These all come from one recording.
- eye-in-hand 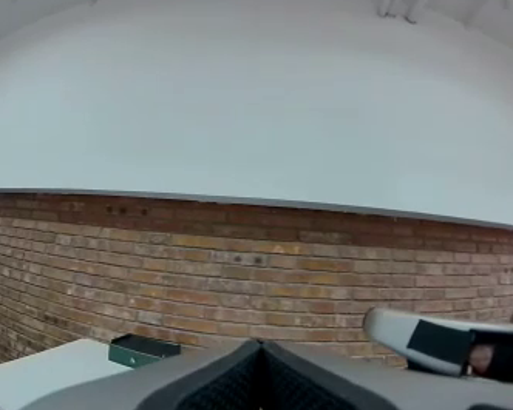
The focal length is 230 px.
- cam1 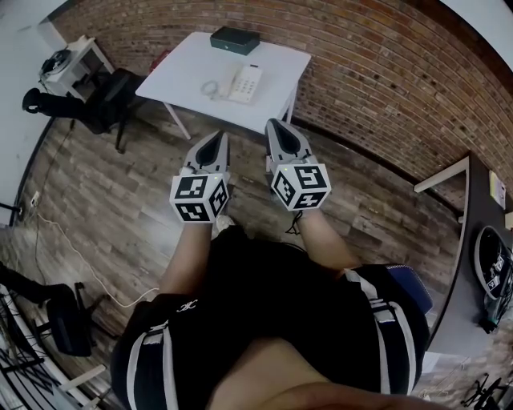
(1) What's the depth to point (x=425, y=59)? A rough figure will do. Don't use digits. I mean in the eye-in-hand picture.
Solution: One thousand one hundred nine millimetres.
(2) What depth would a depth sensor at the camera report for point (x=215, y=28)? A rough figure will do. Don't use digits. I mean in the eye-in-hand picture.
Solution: One thousand one hundred seventy-one millimetres.
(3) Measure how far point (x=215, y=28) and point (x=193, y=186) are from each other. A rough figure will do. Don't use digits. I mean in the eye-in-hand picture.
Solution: Nine hundred seventy-nine millimetres.
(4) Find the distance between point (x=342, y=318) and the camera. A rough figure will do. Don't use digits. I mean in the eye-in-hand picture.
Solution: Eight hundred seventy-eight millimetres.
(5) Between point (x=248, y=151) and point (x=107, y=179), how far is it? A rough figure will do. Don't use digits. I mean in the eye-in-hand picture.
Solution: Six hundred nineteen millimetres.
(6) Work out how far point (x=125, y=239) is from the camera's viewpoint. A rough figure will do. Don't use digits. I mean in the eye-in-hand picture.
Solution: Nine hundred ninety-three millimetres.
